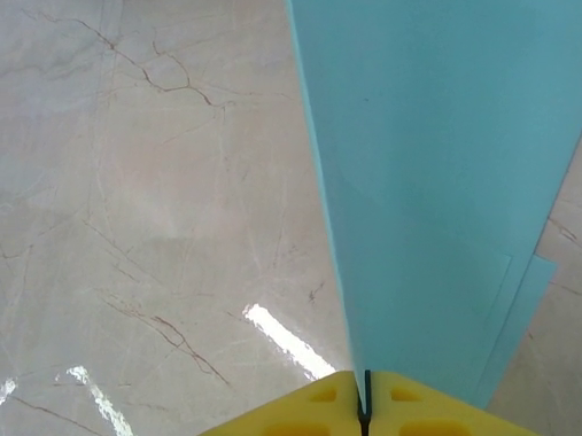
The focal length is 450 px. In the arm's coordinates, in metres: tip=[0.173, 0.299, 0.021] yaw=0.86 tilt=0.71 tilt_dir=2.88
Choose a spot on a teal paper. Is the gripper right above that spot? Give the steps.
Teal paper: at (454, 67)
Spot straight below the gripper: (386, 385)
Error right in the picture: about 0.020 m
Error up in the picture: about 0.075 m
Picture right, in the arm's axes = (cos(yaw), sin(yaw)) = (cos(0.86), sin(0.86)) = (0.652, 0.758)
Picture up, in the arm's axes = (-sin(yaw), cos(yaw)) = (-0.758, 0.652)
Move = error right * picture right + error up * picture up = 0.020 * (0.652, 0.758) + 0.075 * (-0.758, 0.652) = (-0.044, 0.064) m
New position = tip + move = (0.173, 0.299) + (-0.044, 0.064) = (0.129, 0.363) m
Length of the move = sqrt((-0.044)^2 + 0.064^2) = 0.078 m
Lined up (within 0.02 m)? 0.078 >= 0.02, so no
